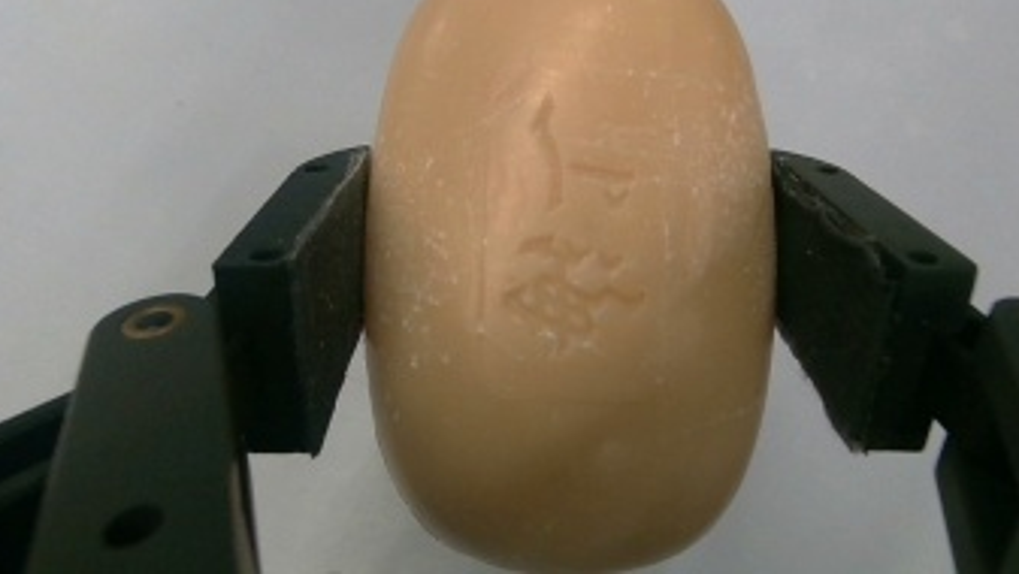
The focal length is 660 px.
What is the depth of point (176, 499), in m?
0.05
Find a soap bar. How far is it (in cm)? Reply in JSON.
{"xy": [569, 194], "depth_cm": 8.3}
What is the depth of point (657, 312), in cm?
8.1
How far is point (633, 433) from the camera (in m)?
0.08
